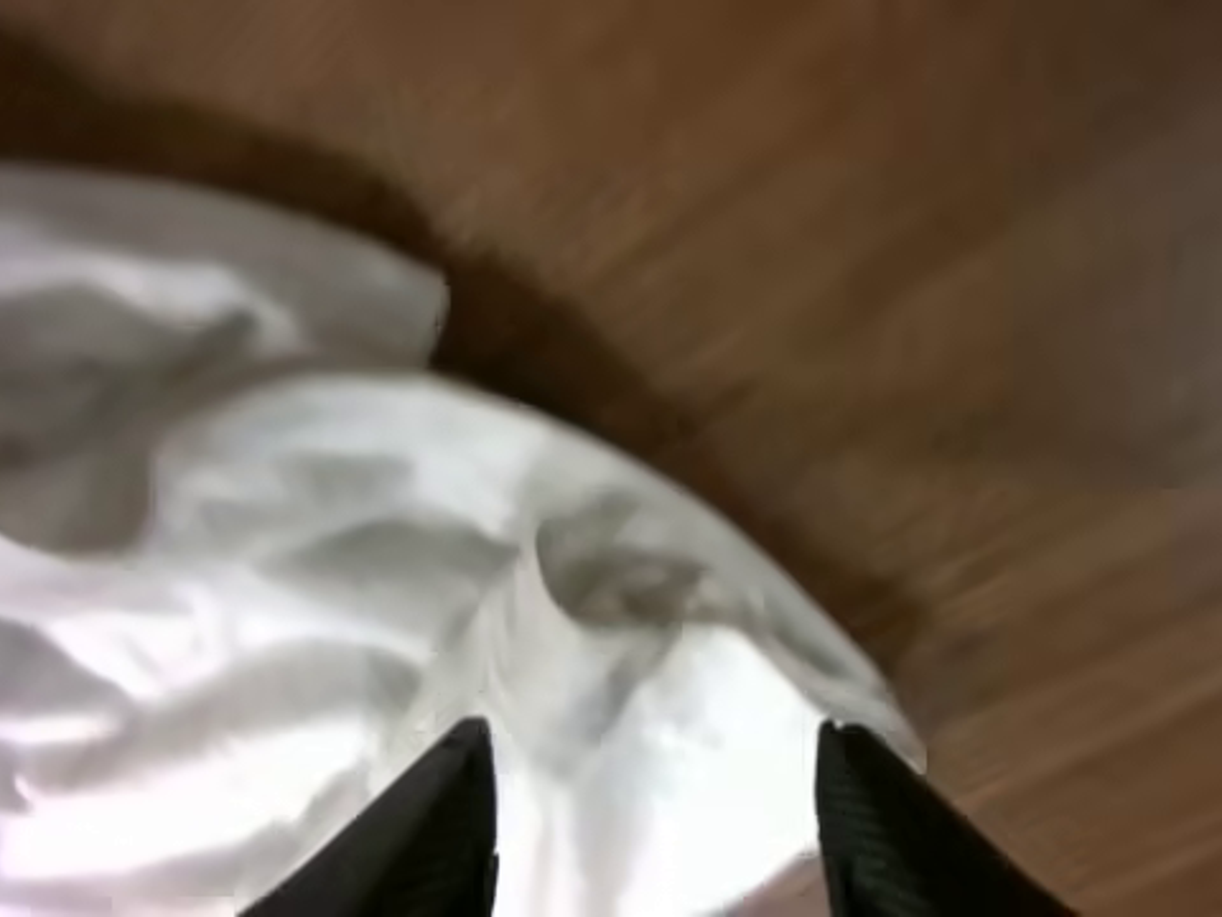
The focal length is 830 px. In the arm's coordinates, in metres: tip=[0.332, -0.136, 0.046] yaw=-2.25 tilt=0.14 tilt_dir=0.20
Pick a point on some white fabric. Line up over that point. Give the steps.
White fabric: pixel (243, 556)
Going straight down, the gripper lands at: (707, 560)
Error right in the image ≈ -0.079 m
Error up in the image ≈ 0.002 m
Image right, in the arm's axes = (cos(yaw), sin(yaw)) = (cos(-2.25), sin(-2.25)) = (-0.628, -0.778)
Image up, in the arm's axes = (-sin(yaw), cos(yaw)) = (0.778, -0.628)
Move = error right × image right + error up × image up = -0.079 × (-0.628, -0.778) + 0.002 × (0.778, -0.628) = (0.051, 0.060) m
Target = tip + move = (0.332, -0.136) + (0.051, 0.060) = (0.383, -0.076) m
Distance to move = √(0.051² + 0.060²) = 0.079 m
Lined up before the move (within 0.02 m)? 0.079 ≥ 0.02, so no
